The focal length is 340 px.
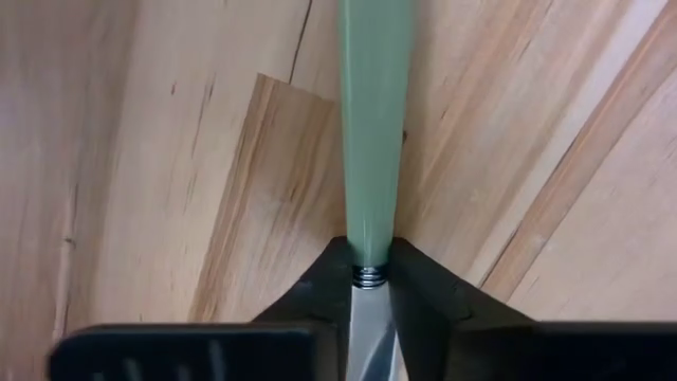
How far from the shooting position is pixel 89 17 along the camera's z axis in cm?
7.5

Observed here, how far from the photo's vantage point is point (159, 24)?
75mm

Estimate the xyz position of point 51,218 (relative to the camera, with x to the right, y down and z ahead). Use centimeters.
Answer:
(-8.1, 0.7, 9.4)

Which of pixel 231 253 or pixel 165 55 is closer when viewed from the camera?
pixel 165 55

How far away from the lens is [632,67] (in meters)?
0.08

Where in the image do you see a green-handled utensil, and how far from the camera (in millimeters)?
(377,126), 77 millimeters

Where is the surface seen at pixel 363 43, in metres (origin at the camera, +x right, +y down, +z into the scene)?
(0.005, -0.031, 0.071)

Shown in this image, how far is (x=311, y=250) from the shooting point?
98mm

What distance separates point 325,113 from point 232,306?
67mm

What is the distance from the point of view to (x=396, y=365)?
0.356 feet

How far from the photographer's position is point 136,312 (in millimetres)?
107

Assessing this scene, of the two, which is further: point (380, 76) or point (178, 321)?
point (178, 321)

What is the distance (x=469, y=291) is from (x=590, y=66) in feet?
0.20

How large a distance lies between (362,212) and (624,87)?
0.07 meters

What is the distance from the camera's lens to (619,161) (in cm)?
8.7

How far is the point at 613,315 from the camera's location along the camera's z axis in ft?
0.35

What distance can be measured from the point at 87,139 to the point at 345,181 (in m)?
0.07

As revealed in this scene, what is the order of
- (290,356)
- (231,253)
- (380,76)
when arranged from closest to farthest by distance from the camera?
(290,356) → (380,76) → (231,253)
